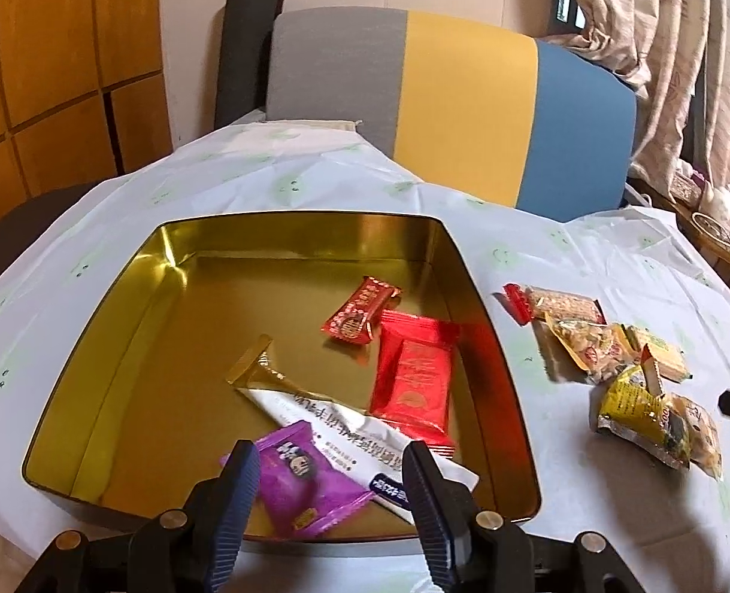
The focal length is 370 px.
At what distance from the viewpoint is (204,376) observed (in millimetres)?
245

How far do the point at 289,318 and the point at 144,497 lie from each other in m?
0.179

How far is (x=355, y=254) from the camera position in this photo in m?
0.362

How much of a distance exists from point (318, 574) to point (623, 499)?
0.727 feet

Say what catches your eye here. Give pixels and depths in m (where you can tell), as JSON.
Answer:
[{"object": "open gold-lined tin", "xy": [99, 362], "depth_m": 0.214}, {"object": "bigger red packet", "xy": [417, 376], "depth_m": 0.237}, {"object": "purple packet", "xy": [300, 477], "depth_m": 0.167}, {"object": "teapot", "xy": [721, 202]}, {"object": "small red packet", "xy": [358, 310], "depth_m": 0.276}]

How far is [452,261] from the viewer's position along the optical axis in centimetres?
30.5

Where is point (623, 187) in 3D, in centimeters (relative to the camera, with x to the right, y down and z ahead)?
(82.9, -37.9, 92.8)

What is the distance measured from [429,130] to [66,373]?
1004 mm

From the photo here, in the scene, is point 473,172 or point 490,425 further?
point 473,172

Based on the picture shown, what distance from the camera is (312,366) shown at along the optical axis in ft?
0.852

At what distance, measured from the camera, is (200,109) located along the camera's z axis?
48.18 inches

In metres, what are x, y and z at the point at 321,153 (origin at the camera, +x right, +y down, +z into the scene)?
(-0.064, -0.228, 0.548)

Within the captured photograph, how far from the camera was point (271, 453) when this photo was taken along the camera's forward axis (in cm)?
17.4

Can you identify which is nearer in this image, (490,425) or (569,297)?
(490,425)

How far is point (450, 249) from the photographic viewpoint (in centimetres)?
31.0

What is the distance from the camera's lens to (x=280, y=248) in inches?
13.98

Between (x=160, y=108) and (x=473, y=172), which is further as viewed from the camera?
(x=160, y=108)

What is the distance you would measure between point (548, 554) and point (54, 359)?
1.200 ft
